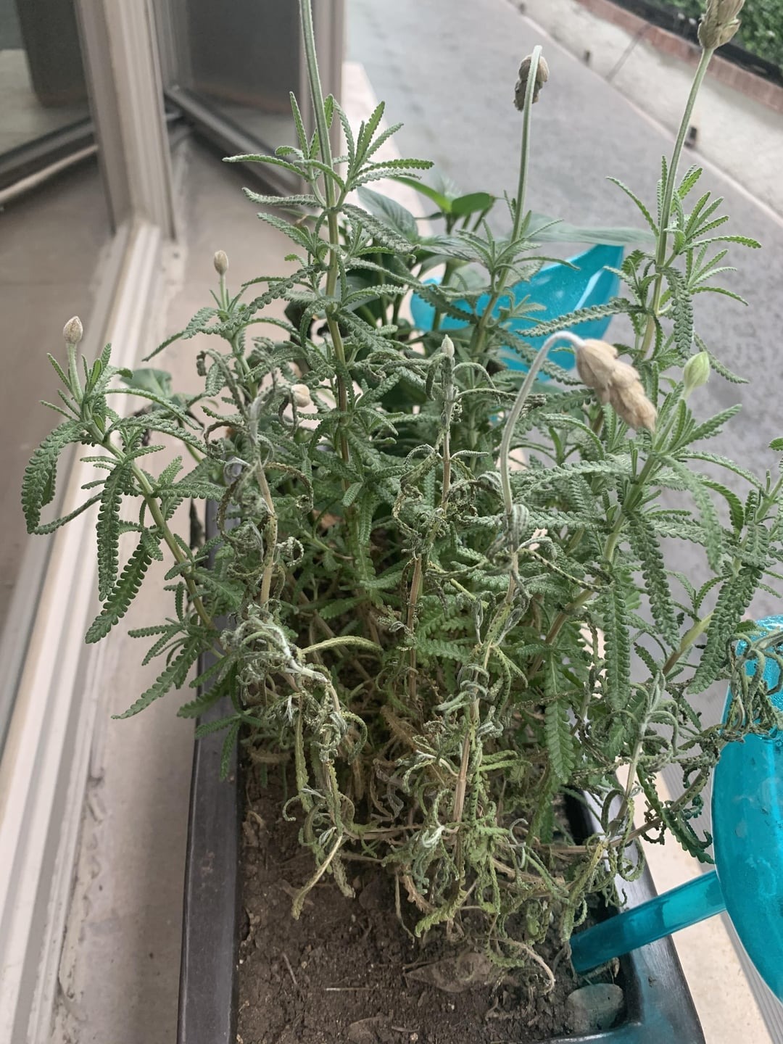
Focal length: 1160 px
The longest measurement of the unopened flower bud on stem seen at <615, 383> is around 1.1 in.
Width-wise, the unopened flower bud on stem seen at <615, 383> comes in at 0.5 in.
